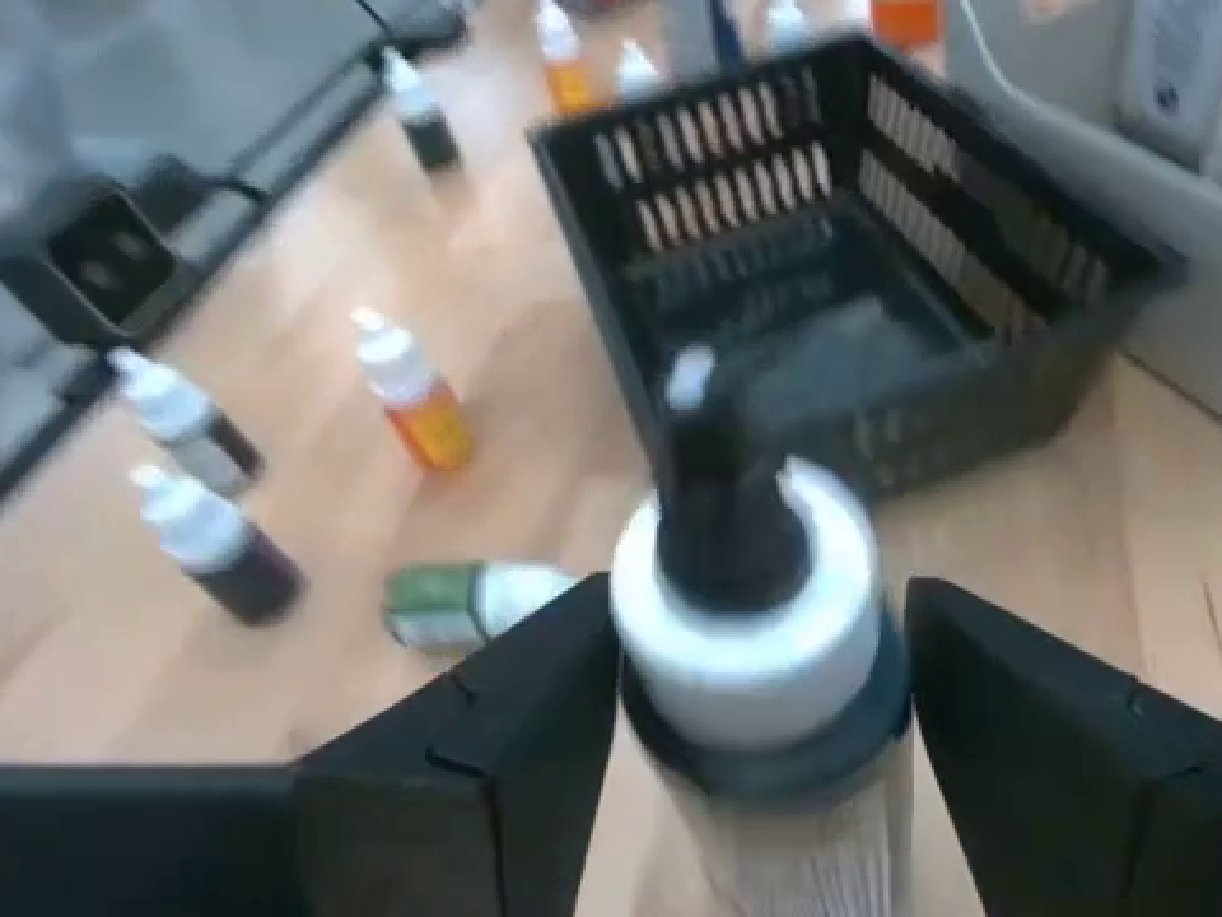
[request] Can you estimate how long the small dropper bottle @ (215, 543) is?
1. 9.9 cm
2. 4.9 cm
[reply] 2
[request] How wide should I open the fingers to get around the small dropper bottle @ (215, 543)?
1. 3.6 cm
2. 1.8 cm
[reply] 2
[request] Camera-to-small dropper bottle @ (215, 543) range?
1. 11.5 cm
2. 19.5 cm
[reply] 2
